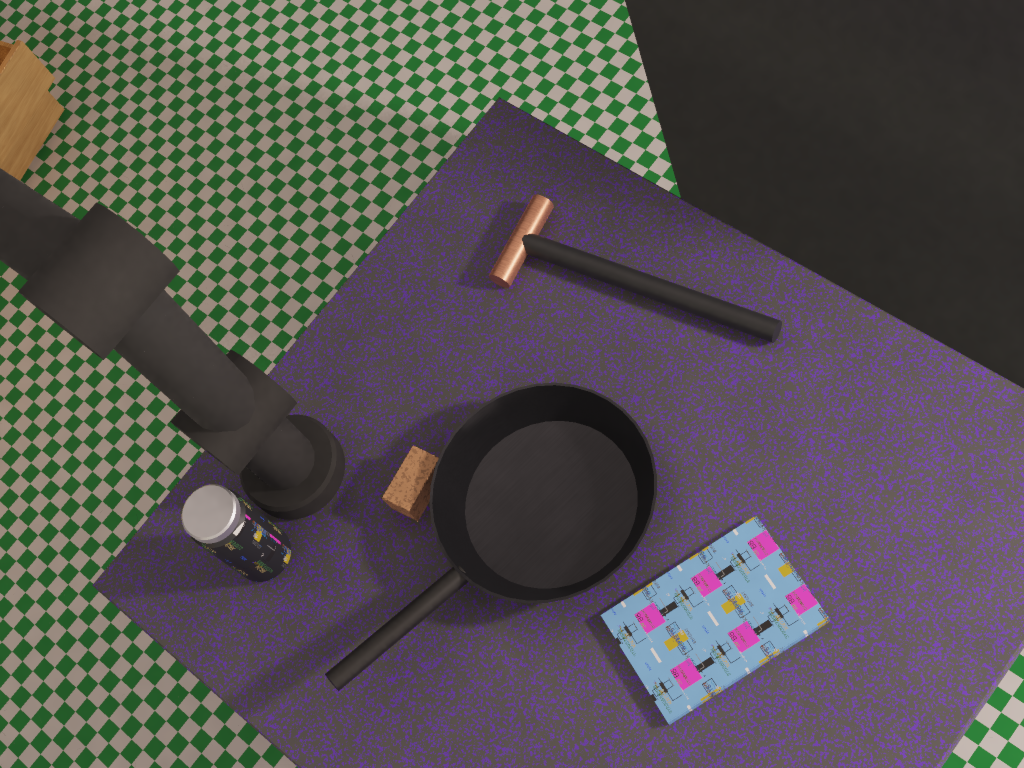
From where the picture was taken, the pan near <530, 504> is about 1.6 meters away.
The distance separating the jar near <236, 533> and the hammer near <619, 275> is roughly 0.5 meters.
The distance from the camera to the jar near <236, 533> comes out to 1.5 meters.
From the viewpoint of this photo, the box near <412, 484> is 1.6 meters away.
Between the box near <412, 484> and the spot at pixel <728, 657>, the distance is 0.4 meters.
